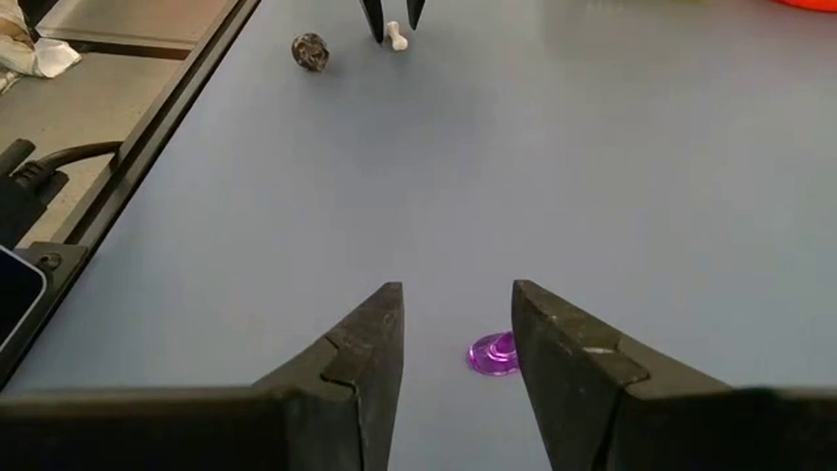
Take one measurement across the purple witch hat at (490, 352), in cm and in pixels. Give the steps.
Actual size ≈ 1.4 cm
Endpoints: (487, 334), (495, 376)
Size in pixels = √((495 − 487)² + (376 − 334)²) = 43 px
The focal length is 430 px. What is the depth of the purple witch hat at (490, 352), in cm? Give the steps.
Depth = focal length × actual size / size in pixels = 430 × 1.4 / 43 = 14.0 cm
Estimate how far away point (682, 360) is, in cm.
15.0
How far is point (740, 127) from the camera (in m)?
0.223
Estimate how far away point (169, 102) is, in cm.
23.5
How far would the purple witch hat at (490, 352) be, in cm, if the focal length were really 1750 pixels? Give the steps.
Depth = focal length × actual size / size in pixels = 1750 × 1.4 / 43 = 57.0 cm
